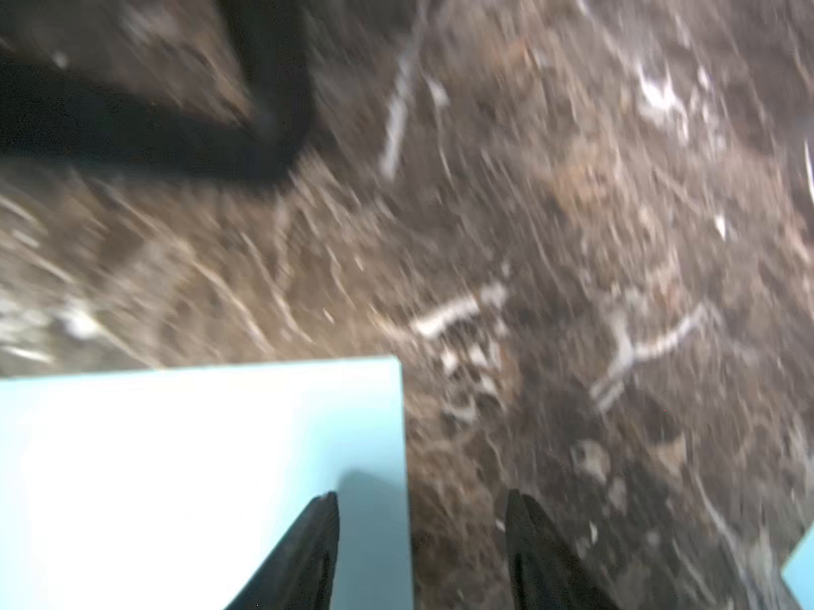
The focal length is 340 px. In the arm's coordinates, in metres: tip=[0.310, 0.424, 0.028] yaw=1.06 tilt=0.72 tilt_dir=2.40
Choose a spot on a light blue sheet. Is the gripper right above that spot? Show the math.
Light blue sheet: at (122, 490)
Going straight down, the gripper lands at: (410, 494)
Gap right in the image ≈ -0.080 m
Gap up in the image ≈ 0.004 m
Image right, in the arm's axes = (cos(yaw), sin(yaw)) = (cos(1.06), sin(1.06)) = (0.489, 0.872)
Image up, in the arm's axes = (-sin(yaw), cos(yaw)) = (-0.872, 0.489)
Move = gap right * image right + gap up * image up = -0.080 * (0.489, 0.872) + 0.004 * (-0.872, 0.489) = (-0.043, -0.068) m
Goal = tip + move = (0.310, 0.424) + (-0.043, -0.068) = (0.267, 0.356) m
Distance to move = sqrt((-0.043)^2 + (-0.068)^2) = 0.080 m
Lined up (within 0.02 m)? 0.080 >= 0.02, so no
